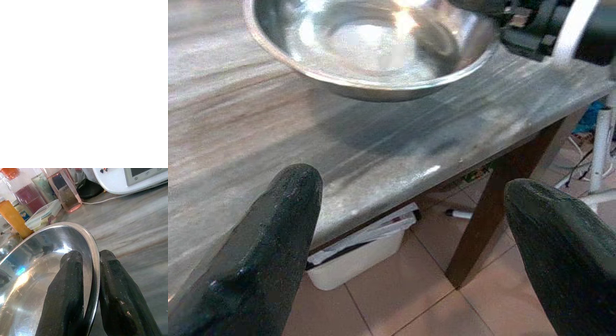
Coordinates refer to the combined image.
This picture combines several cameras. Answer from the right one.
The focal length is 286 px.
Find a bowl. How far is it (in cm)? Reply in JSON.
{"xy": [378, 42], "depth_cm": 23.1}
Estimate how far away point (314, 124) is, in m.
0.215
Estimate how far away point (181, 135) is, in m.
0.197
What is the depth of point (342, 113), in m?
0.225
